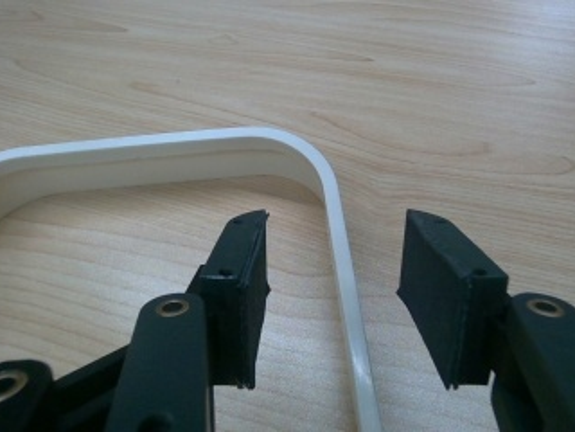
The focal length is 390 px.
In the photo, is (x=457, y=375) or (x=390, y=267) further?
(x=390, y=267)

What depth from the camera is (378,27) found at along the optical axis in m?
0.265

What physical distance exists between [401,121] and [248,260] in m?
0.165

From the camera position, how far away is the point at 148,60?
261 millimetres

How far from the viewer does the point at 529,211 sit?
180 mm

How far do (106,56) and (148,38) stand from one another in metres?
0.031

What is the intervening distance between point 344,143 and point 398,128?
0.032 metres

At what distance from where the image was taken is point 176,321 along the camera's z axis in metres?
0.065

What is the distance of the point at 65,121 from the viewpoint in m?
0.233

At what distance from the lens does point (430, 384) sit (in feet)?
0.469

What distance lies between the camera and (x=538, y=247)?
169mm

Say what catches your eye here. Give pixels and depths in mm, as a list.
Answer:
- handle (340,234): 147 mm

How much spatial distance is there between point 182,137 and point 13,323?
0.345ft

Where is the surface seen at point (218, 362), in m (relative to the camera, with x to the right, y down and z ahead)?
(-0.013, 0.029, 0.076)

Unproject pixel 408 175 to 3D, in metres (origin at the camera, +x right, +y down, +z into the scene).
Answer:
(0.062, -0.020, 0.195)

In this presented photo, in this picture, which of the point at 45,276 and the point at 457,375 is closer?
the point at 457,375

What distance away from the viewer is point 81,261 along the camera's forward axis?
181 mm

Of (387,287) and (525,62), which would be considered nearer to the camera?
(387,287)
